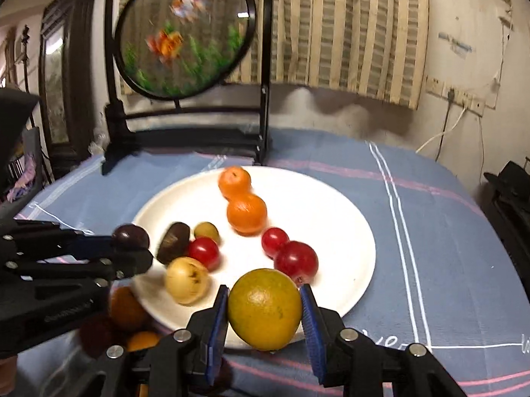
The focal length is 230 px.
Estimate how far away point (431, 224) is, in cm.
26.9
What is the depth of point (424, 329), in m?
0.164
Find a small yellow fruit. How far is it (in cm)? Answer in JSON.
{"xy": [186, 281], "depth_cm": 17.2}
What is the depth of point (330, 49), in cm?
64.7
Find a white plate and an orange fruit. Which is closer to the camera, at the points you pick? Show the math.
White plate: at (314, 214), depth ≈ 28.2 cm
Orange fruit: at (247, 211), depth ≈ 24.2 cm
Compare the depths: 24.2 < 28.2
Closer: orange fruit
